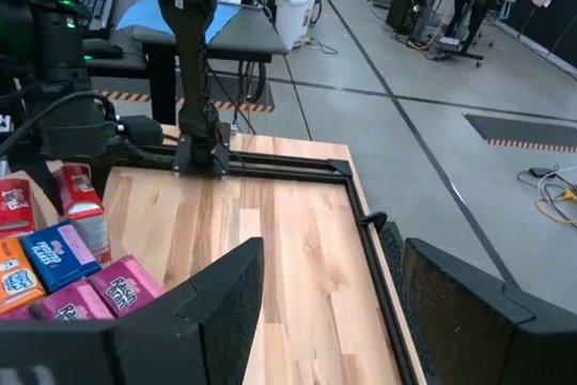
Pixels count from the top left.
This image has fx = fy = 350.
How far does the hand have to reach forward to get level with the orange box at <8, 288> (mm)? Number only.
143
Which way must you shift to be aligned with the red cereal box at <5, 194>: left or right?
left
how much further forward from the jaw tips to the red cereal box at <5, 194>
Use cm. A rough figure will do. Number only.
23
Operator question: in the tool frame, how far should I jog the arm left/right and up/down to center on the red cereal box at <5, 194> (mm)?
314 to the left, 65 down
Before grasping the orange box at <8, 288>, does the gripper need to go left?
yes
